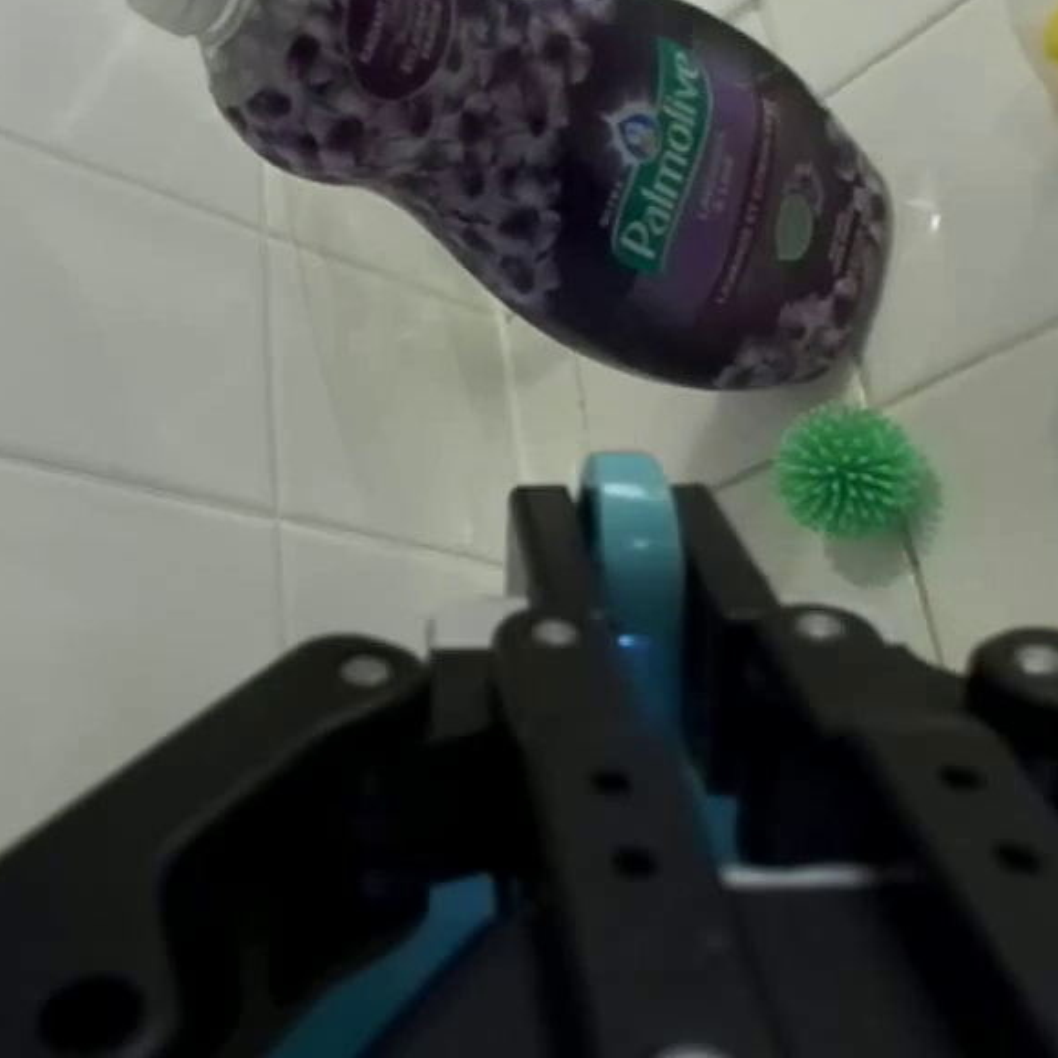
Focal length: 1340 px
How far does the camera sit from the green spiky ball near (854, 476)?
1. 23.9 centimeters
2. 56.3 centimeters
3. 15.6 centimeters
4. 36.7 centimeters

4.

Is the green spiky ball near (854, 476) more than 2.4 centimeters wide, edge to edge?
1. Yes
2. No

1.

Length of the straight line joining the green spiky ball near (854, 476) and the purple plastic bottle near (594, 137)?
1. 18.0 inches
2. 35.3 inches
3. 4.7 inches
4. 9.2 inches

3.

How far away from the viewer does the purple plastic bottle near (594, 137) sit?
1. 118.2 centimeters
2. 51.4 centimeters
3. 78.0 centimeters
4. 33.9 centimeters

4.

